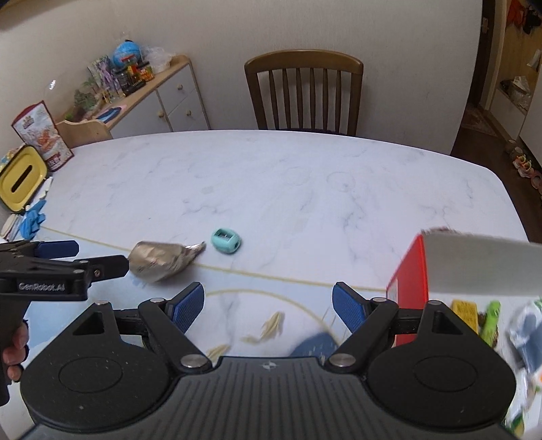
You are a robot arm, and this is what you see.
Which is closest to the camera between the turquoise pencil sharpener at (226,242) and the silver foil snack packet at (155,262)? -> The silver foil snack packet is closer to the camera.
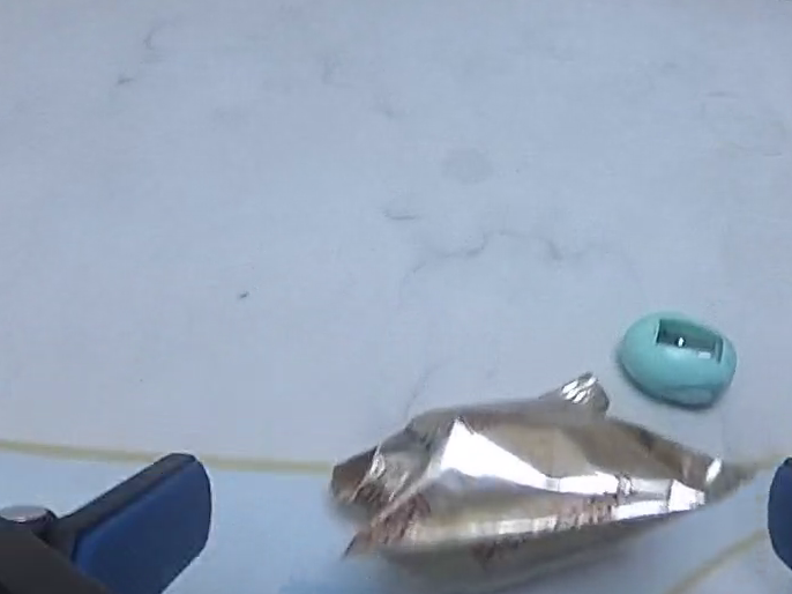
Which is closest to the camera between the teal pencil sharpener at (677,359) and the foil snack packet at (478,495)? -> The foil snack packet is closer to the camera.
